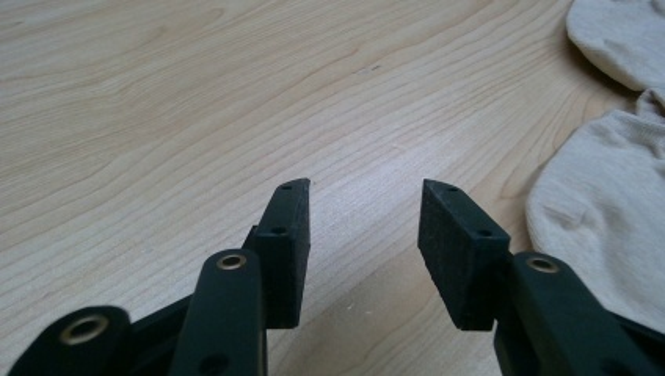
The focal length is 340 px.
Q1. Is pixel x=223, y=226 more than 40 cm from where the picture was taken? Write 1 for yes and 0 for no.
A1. 0

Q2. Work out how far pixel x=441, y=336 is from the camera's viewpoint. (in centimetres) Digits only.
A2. 12.7

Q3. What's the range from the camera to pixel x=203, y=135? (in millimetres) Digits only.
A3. 178

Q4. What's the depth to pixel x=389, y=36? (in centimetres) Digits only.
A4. 23.1

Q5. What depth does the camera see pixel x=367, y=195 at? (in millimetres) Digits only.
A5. 161

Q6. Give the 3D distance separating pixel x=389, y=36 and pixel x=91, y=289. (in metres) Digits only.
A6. 0.219

